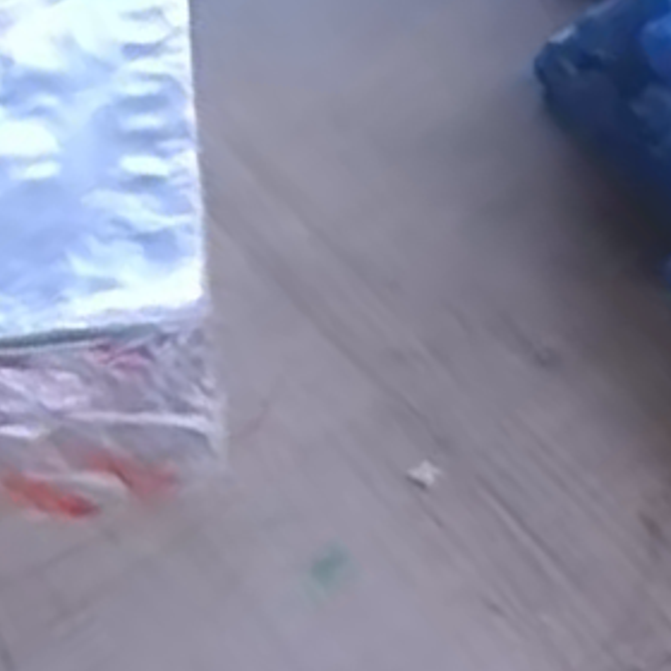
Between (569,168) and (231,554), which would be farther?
(569,168)

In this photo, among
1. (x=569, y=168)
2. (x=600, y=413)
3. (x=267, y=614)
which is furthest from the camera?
(x=569, y=168)

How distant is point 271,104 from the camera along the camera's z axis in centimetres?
61.0

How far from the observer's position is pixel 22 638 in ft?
1.59

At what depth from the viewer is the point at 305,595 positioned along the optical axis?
18.91 inches

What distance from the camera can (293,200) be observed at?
586 mm

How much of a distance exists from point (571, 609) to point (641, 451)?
6.2 cm

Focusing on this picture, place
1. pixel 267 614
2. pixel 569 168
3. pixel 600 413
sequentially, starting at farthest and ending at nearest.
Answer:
1. pixel 569 168
2. pixel 600 413
3. pixel 267 614

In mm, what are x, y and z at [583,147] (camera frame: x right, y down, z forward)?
(88, -67, 600)

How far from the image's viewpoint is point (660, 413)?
0.53 m

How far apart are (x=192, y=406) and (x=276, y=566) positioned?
5.9cm

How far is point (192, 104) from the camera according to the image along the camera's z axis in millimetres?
598

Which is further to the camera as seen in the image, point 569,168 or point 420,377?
point 569,168

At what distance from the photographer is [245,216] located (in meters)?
0.58

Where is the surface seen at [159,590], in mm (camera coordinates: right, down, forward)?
(-51, 73, 486)

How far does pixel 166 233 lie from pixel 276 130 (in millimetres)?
72

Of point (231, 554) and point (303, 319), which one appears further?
point (303, 319)

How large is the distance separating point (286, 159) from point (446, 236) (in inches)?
2.53

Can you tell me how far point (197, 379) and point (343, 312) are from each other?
60mm

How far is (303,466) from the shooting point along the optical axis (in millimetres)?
514

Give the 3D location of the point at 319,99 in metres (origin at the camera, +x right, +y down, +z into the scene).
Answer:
(-0.006, -0.087, 0.614)

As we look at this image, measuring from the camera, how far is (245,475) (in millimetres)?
512

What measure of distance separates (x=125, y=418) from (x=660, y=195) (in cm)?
19.0
